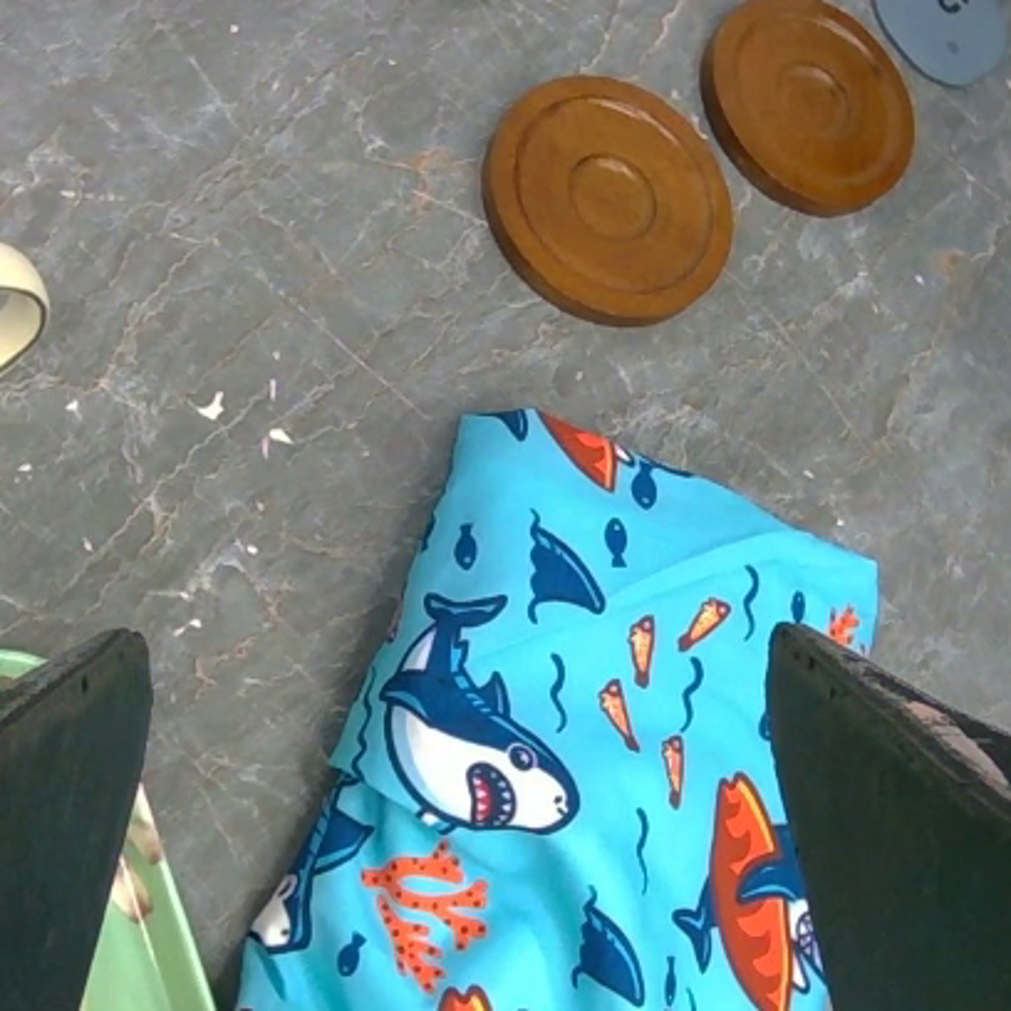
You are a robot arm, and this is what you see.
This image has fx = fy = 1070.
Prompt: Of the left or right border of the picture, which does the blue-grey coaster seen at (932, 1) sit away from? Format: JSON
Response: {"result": "left"}

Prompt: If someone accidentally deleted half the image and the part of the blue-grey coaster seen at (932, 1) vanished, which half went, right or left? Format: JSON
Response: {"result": "right"}

